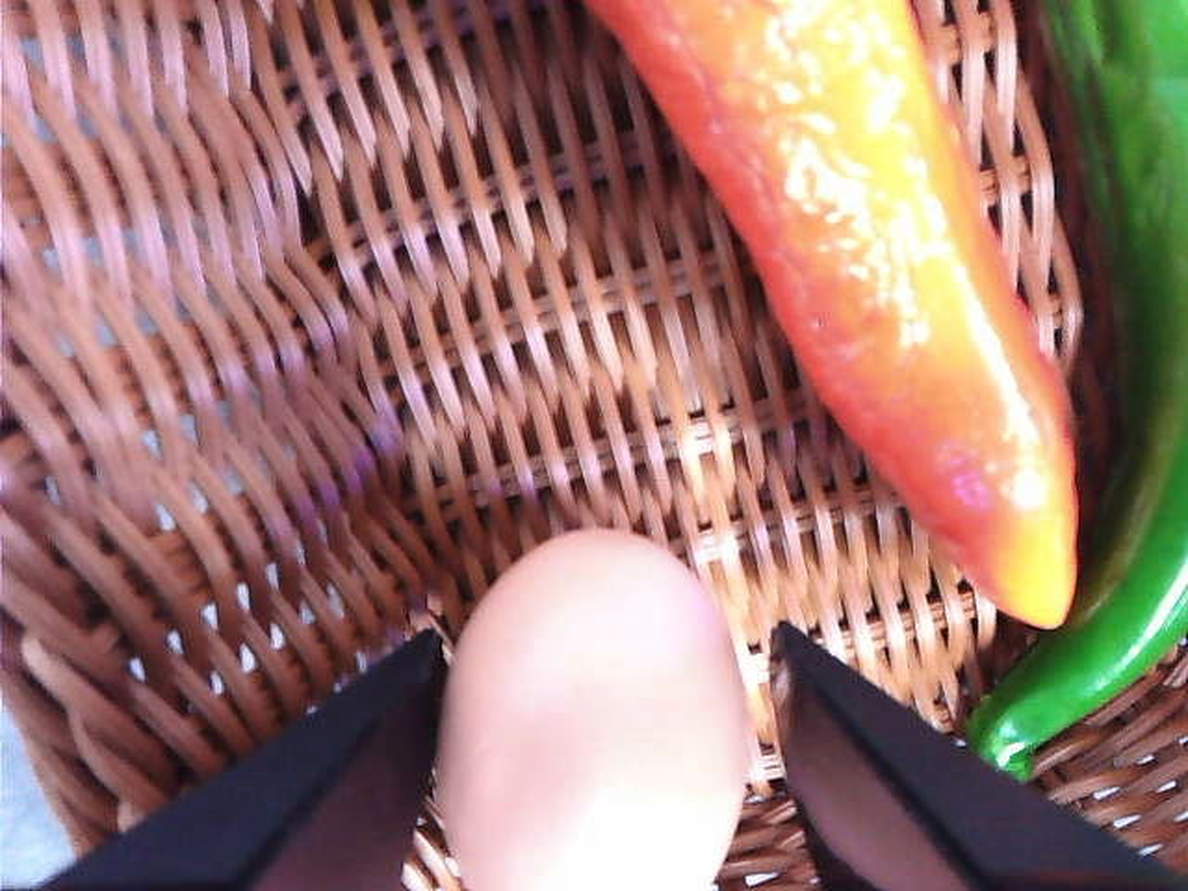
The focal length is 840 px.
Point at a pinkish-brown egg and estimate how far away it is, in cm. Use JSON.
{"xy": [591, 760], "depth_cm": 9.7}
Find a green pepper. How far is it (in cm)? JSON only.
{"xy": [1120, 51], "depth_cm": 10.4}
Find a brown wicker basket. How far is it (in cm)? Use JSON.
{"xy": [385, 301], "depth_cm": 13.1}
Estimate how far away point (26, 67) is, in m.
0.090
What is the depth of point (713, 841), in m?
0.102
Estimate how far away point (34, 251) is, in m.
0.087
